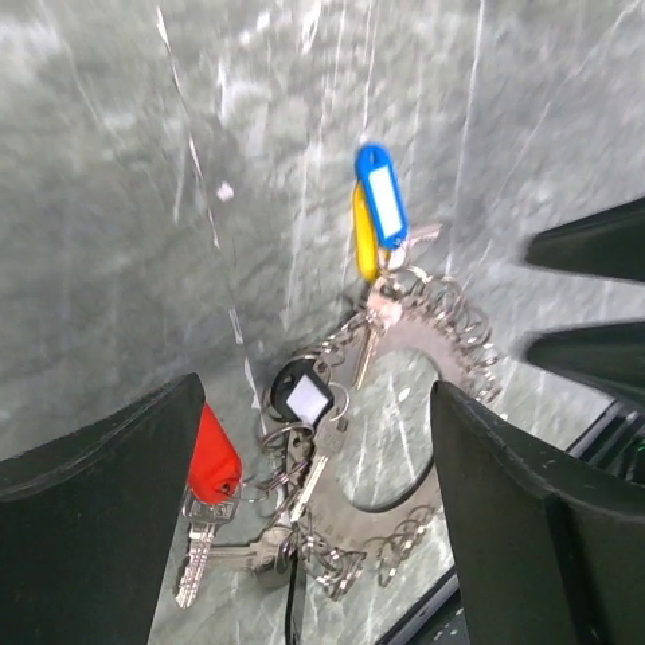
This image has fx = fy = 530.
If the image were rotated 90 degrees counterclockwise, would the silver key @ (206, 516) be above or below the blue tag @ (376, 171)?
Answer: below
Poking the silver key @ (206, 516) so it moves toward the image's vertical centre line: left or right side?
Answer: left
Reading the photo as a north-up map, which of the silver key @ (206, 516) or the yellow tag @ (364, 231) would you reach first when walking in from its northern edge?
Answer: the yellow tag
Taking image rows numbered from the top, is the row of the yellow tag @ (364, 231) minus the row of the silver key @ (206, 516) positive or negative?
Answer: negative
